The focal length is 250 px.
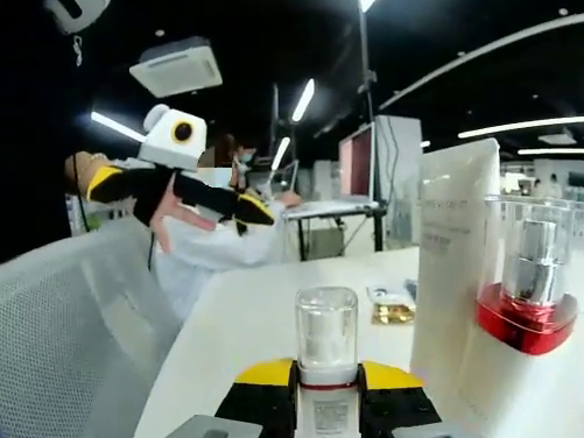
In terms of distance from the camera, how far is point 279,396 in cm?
6.8

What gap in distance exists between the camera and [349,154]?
88.4 centimetres

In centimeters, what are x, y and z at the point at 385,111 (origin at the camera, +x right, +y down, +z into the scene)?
(181.9, -228.6, 449.0)

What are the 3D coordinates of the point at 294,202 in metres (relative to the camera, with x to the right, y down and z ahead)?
(0.009, -0.066, 0.970)

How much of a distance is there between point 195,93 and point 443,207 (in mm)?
4249

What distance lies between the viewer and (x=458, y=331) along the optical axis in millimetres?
81

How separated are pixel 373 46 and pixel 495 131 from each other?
365.8 centimetres

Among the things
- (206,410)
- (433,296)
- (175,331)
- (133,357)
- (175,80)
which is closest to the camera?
(433,296)

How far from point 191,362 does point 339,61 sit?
0.875m

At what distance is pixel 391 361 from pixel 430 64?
383.9cm

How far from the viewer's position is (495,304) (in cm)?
6.0

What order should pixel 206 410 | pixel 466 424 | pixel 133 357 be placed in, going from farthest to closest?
pixel 133 357 → pixel 206 410 → pixel 466 424

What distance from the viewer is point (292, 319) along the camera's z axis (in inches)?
12.72

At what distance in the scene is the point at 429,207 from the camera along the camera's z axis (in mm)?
111

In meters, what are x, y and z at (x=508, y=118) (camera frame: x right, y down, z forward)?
(4.143, -2.246, 3.190)

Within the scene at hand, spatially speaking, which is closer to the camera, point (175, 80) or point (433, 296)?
point (433, 296)

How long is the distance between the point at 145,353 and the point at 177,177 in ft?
0.706

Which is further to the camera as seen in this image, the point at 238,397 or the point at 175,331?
the point at 175,331

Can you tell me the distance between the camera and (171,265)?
0.642m

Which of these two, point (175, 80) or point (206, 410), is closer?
point (206, 410)

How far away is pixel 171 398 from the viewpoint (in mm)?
169

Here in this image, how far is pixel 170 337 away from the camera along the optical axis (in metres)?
0.292

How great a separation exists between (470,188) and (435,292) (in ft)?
0.177
